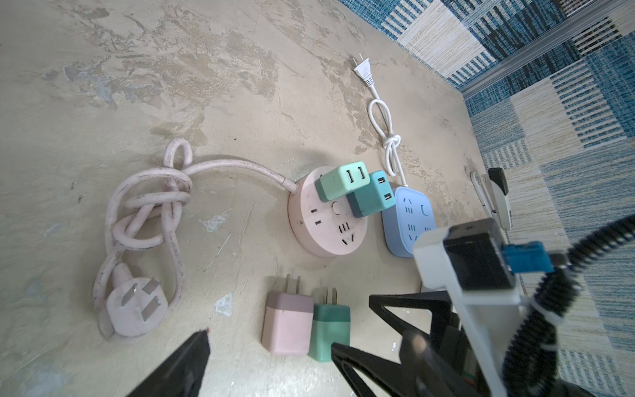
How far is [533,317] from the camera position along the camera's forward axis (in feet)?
0.38

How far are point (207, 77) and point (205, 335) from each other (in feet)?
0.82

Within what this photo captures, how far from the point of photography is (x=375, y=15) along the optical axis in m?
0.53

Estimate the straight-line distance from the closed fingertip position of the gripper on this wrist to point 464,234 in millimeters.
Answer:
102

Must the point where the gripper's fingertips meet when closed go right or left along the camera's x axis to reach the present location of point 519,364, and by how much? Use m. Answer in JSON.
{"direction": "right", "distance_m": 0.114}

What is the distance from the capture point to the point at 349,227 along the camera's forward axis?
26.6cm

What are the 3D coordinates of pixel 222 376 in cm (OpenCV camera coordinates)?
(-6.8, 14.3, 18.4)

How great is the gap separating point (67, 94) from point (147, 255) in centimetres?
14.1

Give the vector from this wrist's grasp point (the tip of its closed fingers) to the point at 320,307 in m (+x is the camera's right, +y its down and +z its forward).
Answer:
(0.016, 0.057, 0.128)

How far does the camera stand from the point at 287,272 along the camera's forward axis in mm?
239

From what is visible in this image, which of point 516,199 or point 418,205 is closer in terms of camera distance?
point 418,205

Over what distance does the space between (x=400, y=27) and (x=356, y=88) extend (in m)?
0.30

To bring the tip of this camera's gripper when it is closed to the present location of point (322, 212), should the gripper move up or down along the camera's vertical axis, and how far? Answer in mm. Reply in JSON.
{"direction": "up", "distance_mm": 29}

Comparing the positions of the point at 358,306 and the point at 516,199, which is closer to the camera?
the point at 358,306

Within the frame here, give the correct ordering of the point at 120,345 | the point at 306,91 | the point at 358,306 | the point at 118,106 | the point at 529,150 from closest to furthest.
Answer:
the point at 120,345
the point at 118,106
the point at 358,306
the point at 306,91
the point at 529,150

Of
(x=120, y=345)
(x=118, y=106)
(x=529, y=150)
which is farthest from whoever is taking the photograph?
(x=529, y=150)

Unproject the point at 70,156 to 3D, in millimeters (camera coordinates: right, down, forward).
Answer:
(-182, -25, 172)

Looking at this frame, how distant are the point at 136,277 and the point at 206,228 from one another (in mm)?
61

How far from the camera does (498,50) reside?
0.64 m

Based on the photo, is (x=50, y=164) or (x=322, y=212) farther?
(x=322, y=212)

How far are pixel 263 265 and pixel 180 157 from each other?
0.417 ft

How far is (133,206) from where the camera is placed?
0.500 ft

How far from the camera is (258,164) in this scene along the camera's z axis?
0.846 feet

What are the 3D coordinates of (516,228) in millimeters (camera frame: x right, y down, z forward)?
(597, 97, 625)

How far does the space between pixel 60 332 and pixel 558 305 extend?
291 mm

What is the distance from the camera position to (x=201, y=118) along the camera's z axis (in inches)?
9.34

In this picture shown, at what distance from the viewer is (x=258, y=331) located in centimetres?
20.7
